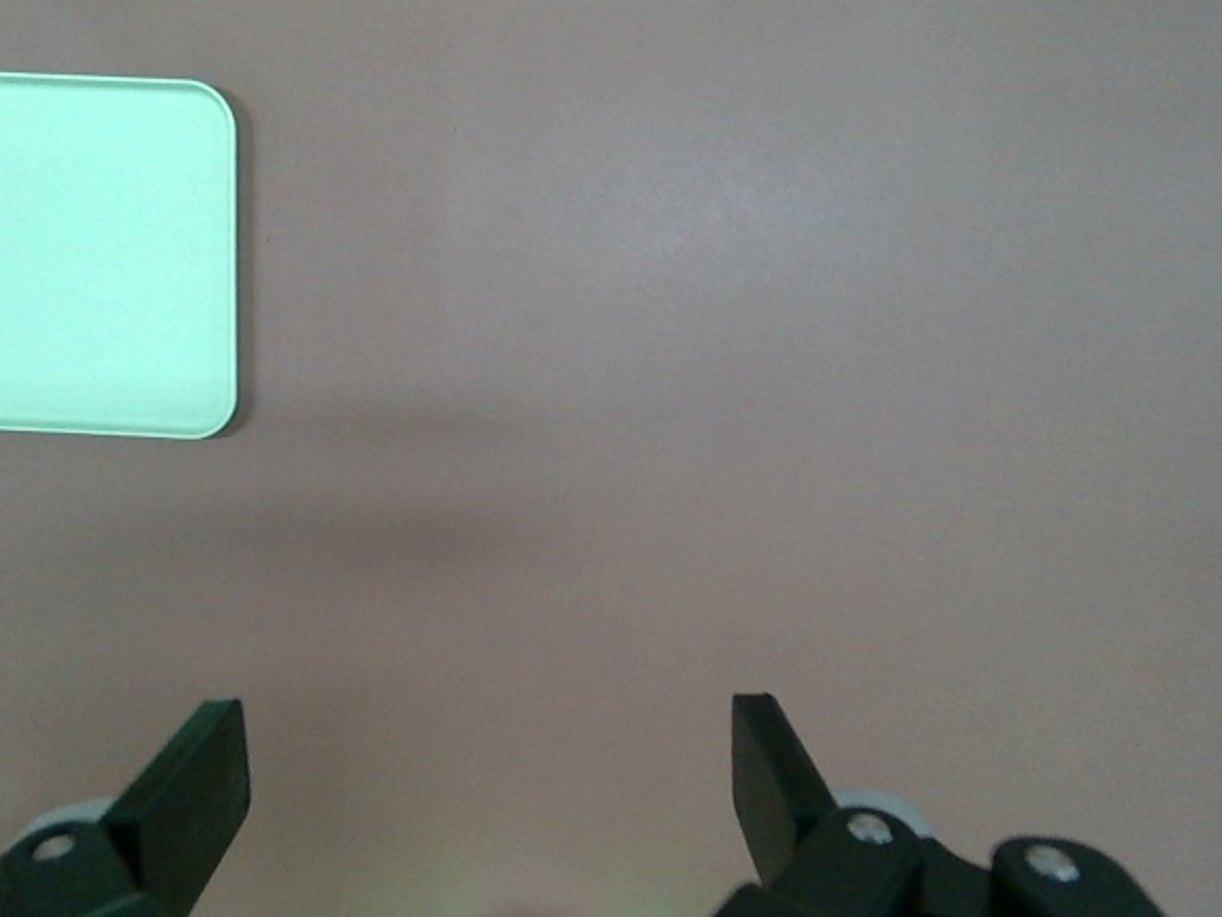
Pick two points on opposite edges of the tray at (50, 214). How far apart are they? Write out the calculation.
True size ≈ 26.7 cm
Edge pixels: (46, 75), (46, 429)
Size in the image = 429 - 75 = 354 px
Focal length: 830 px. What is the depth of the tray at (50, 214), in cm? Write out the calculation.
Distance from the camera = focal length × true size / size in the image = 830 × 26.7 / 354 = 62.6 cm
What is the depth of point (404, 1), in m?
0.59
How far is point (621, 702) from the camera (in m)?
0.66
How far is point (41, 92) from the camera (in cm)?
60.9
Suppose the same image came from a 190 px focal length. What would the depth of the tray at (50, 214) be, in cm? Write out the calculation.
Distance from the camera = focal length × true size / size in the image = 190 × 26.7 / 354 = 14.3 cm
